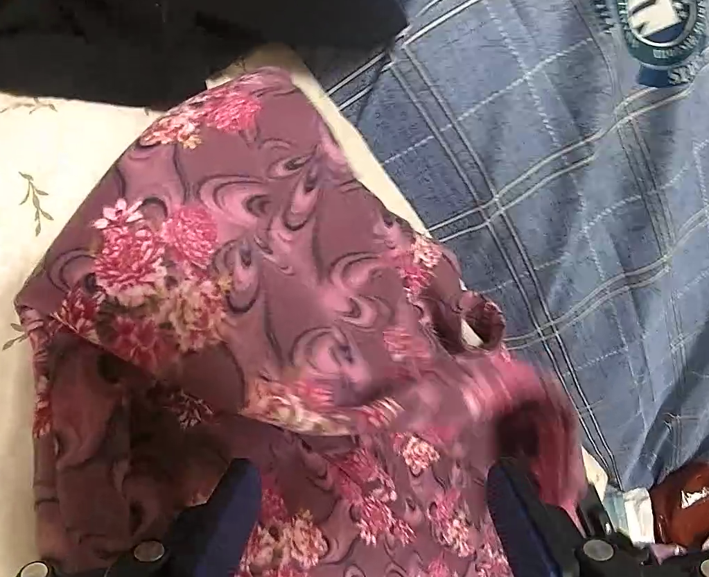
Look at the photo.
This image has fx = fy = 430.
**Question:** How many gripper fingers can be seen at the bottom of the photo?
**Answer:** There are two gripper fingers.

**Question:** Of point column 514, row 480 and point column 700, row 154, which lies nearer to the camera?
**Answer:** Point column 514, row 480.

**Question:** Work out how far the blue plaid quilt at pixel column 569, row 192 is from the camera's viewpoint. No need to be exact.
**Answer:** 32 centimeters.

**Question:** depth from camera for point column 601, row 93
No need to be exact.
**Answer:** 27 centimeters.

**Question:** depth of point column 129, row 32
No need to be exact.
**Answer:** 17 centimeters.

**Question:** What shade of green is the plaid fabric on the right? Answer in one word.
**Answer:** Blue

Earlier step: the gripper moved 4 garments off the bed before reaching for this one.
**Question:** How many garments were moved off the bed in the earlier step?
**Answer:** 4 garments were moved off the bed.

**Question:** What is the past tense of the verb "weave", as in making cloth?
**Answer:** Wove

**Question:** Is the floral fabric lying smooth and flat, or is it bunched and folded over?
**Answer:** Bunched and folded over

